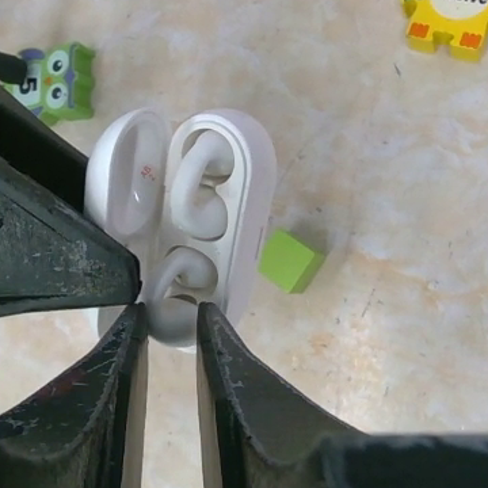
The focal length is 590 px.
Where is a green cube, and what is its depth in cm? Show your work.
Location: (290, 259)
Edges: (275, 284), (300, 241)
Apparent size = √((300 − 275)² + (284 − 241)²) = 50 px
Real size ≈ 2.6 cm
Distance = focal length × real size / apparent size = 590 × 2.6 / 50 = 30.7 cm
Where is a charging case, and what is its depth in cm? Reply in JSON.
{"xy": [229, 194], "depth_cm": 14.4}
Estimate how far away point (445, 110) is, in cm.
29.9
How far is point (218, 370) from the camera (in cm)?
9.8
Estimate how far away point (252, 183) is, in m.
0.142
